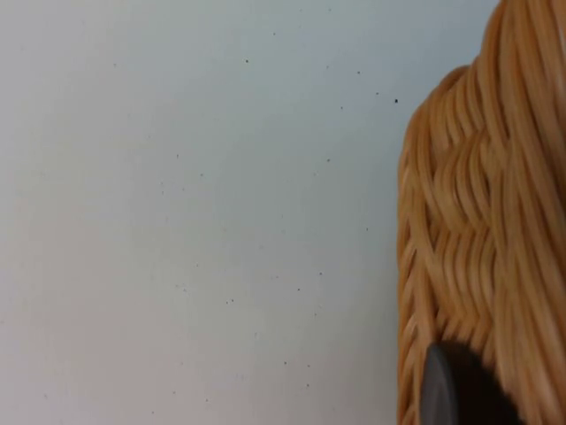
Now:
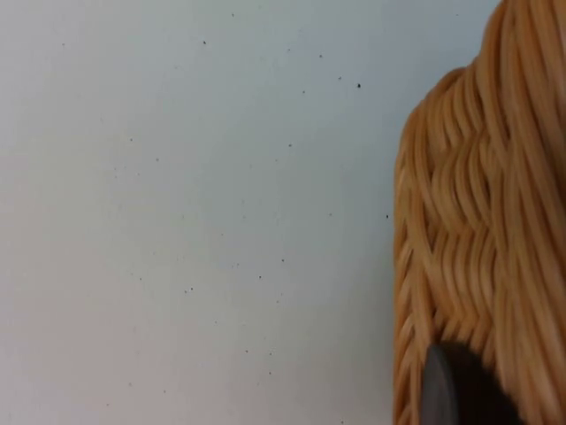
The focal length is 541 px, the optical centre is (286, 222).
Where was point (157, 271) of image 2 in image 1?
[201, 282]
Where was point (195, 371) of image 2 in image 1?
[236, 381]
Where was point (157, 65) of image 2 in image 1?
[203, 84]
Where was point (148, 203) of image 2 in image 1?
[193, 216]
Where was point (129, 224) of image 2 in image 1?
[175, 237]
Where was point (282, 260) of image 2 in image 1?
[322, 274]
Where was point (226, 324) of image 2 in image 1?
[267, 336]
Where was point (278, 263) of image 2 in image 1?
[317, 276]
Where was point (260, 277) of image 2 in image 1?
[300, 290]
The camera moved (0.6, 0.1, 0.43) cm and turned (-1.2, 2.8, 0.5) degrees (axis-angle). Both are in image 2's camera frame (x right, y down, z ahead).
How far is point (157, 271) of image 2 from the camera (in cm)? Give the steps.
Same point in image 1: (201, 282)
Lens distortion: small
With the camera's turn undone = (201, 282) rotated by (1.2, -2.8, -0.5) degrees = (174, 272)
Parallax in x = 174 - 157 = 17 px
Pixels from centre = 174 - 286 = -112 px
Depth = (focal length * move right - pixels from centre * move ahead) / parallax = (541 * 0.6 - (-112) * 0.43) / 17 = (324.6 - (-48.16)) / 17 = 372.76 / 17 = 21.9 cm
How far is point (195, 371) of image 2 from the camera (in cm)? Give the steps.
Same point in image 1: (236, 381)
Lens distortion: small
With the camera's turn undone = (236, 381) rotated by (1.2, -2.8, -0.5) degrees = (211, 370)
Parallax in x = 211 - 195 = 16 px
Pixels from centre = 211 - 286 = -75 px
Depth = (focal length * move right - pixels from centre * move ahead) / parallax = (541 * 0.6 - (-75) * 0.43) / 16 = (324.6 - (-32.25)) / 16 = 356.85 / 16 = 22.3 cm
